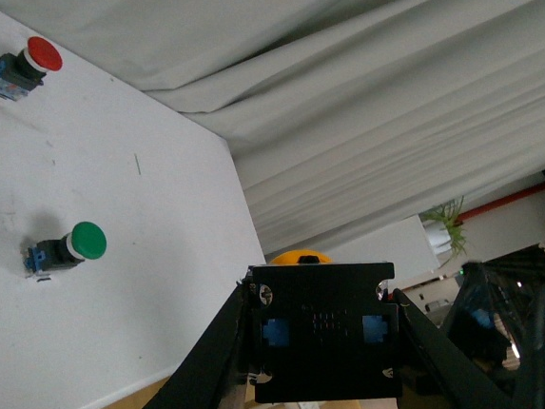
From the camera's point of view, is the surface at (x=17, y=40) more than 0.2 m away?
Yes.
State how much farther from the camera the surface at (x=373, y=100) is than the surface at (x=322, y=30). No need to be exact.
Roughly 0.22 m.
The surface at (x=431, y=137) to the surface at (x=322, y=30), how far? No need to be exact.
Roughly 0.58 m.
